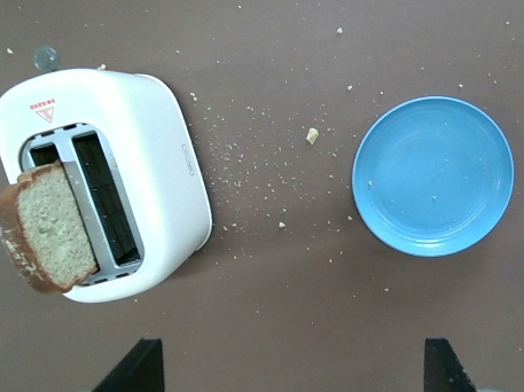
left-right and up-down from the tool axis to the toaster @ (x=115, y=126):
18 cm left / 9 cm up
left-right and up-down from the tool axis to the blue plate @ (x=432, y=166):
15 cm right / 4 cm up
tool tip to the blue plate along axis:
40 cm
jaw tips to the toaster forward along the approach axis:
25 cm
